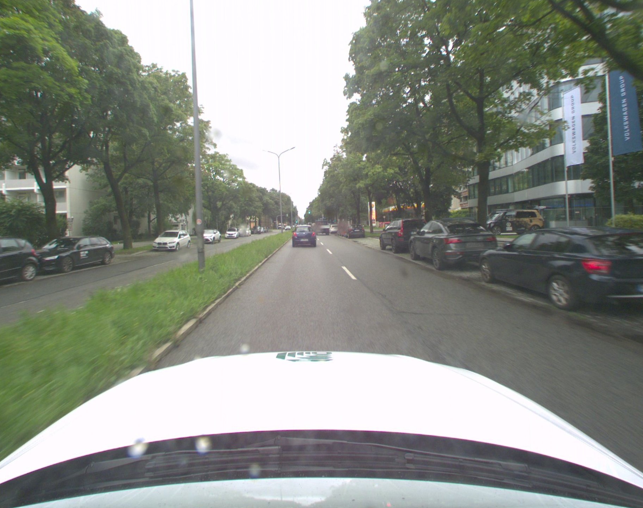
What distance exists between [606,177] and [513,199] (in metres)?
17.0

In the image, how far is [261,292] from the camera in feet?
25.7

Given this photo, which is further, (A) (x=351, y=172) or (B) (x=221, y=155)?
(B) (x=221, y=155)

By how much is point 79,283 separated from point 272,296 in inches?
286

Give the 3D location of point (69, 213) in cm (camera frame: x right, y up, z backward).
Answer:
(-2659, 423, -3390)

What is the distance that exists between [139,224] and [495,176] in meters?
47.1

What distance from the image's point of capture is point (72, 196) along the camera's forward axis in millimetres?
34351

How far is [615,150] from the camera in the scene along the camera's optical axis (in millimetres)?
20448

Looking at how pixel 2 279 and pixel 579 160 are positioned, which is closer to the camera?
pixel 2 279

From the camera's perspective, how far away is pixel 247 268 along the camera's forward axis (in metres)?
10.3

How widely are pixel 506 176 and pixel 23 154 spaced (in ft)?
156

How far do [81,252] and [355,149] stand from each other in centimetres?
1602

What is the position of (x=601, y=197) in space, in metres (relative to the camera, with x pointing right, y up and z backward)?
(19.13, 3.91, -24.60)

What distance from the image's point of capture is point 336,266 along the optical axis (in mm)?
12460

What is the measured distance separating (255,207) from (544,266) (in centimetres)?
6846

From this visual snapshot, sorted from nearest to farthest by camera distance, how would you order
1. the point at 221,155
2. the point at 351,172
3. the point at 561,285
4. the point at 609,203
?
1. the point at 561,285
2. the point at 609,203
3. the point at 351,172
4. the point at 221,155

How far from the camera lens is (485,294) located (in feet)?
25.5

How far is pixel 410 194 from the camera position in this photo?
46.6 m

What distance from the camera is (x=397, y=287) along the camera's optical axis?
8534 millimetres

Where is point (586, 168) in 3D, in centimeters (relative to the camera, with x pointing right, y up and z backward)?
(1761, 572, -2366)

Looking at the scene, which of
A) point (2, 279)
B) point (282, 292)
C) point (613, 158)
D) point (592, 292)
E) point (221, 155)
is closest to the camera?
point (592, 292)

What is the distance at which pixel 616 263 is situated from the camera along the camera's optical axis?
5807 mm

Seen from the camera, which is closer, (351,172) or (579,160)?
(579,160)
